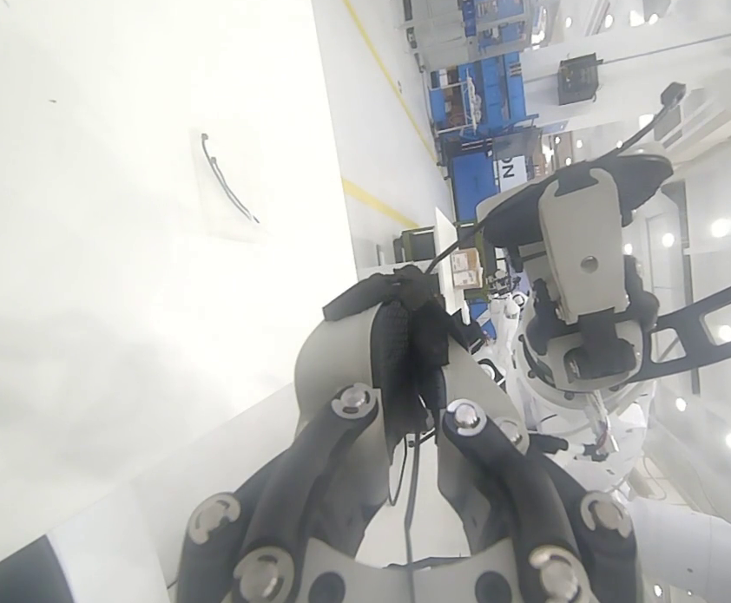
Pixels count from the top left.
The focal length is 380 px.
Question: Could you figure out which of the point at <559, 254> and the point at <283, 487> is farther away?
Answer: the point at <559, 254>

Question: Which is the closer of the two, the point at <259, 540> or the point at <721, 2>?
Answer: the point at <259, 540>

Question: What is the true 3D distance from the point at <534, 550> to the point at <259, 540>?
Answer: 4.6 centimetres

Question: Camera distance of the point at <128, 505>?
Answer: 60.8 centimetres

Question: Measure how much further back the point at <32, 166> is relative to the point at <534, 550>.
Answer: 18.5 centimetres

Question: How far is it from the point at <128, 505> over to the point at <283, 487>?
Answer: 67.6 centimetres

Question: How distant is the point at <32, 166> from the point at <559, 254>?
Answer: 27.9 centimetres

